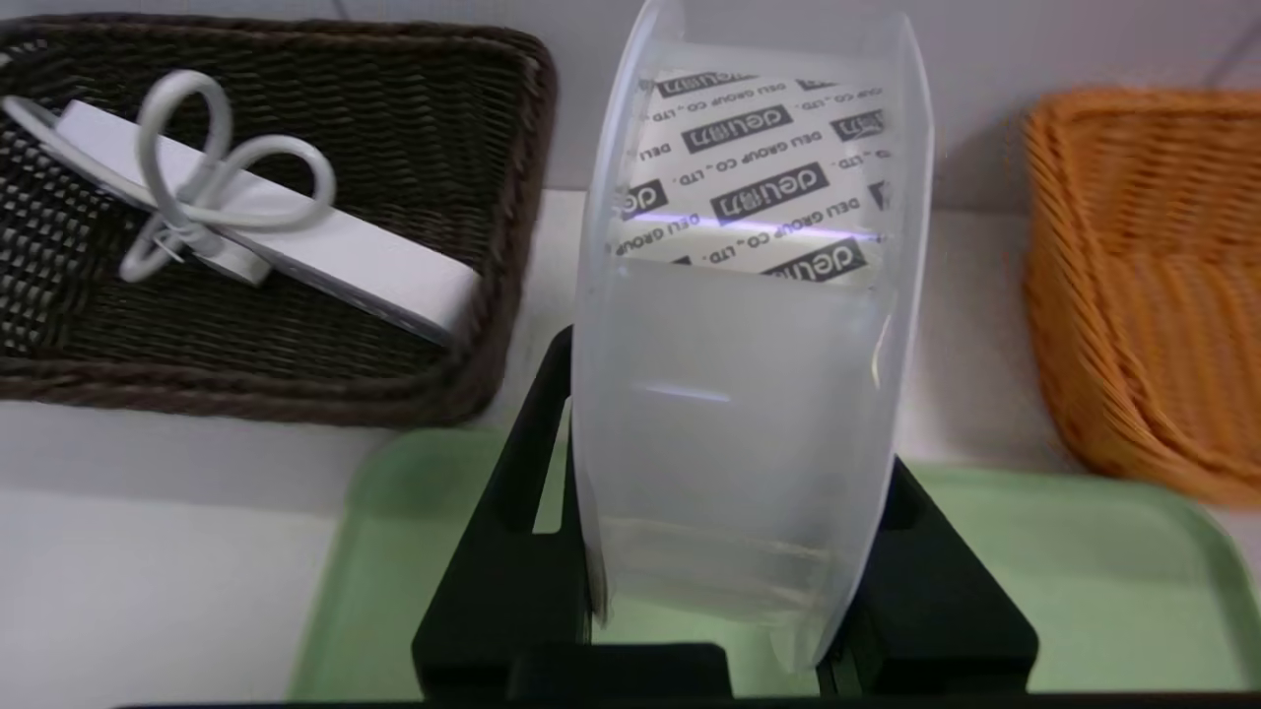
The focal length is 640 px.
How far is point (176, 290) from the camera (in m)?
0.345
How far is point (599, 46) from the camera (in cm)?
30.0
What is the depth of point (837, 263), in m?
0.063
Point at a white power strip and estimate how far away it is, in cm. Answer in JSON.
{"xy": [326, 246], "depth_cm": 28.3}
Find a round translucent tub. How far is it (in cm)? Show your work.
Pixel: (750, 393)
Edge pixels: (576, 309), (908, 352)
Span in pixels = √((908 − 576)² + (352 − 309)²) = 335 px
True span ≈ 3.3 cm
Depth = focal length × true span / span in pixels = 640 × 3.3 / 335 = 6.3 cm
